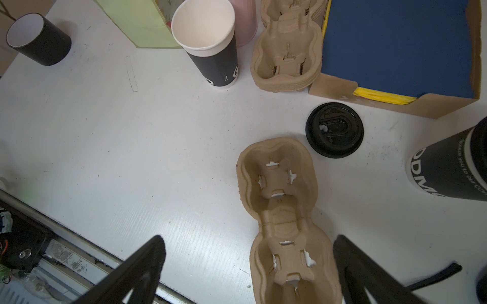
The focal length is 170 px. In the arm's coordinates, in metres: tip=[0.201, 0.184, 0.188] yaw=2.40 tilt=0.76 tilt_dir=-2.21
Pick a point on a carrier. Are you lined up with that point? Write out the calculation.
Carrier: pixel (276, 179)
Where the gripper would land if lowered straight down: (258, 219)
Offset right in the picture ~ 0.029 m
Offset up in the picture ~ 0.054 m
Picture right, in the arm's axes = (cos(yaw), sin(yaw)) = (cos(2.40), sin(2.40)) = (-0.737, 0.675)
Picture up, in the arm's axes = (-sin(yaw), cos(yaw)) = (-0.675, -0.737)
Move = offset right * picture right + offset up * picture up = 0.029 * (-0.737, 0.675) + 0.054 * (-0.675, -0.737) = (-0.058, -0.020) m
Goal = tip + move = (0.201, 0.184) + (-0.058, -0.020) = (0.143, 0.164) m
Distance to move = sqrt((-0.058)**2 + (-0.020)**2) = 0.061 m
Lined up (within 0.02 m)? 0.061 >= 0.02, so no
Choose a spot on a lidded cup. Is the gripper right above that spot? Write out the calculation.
Lidded cup: pixel (448, 170)
Where the gripper would land if lowered straight down: (258, 219)
Offset right in the picture ~ 0.217 m
Offset up in the picture ~ 0.051 m
Picture right, in the arm's axes = (cos(yaw), sin(yaw)) = (cos(2.40), sin(2.40)) = (-0.737, 0.675)
Picture up, in the arm's axes = (-sin(yaw), cos(yaw)) = (-0.675, -0.737)
Move = offset right * picture right + offset up * picture up = 0.217 * (-0.737, 0.675) + 0.051 * (-0.675, -0.737) = (-0.194, 0.109) m
Goal = tip + move = (0.201, 0.184) + (-0.194, 0.109) = (0.007, 0.293) m
Distance to move = sqrt((-0.194)**2 + 0.109**2) = 0.223 m
Lined up (within 0.02 m)? 0.223 >= 0.02, so no
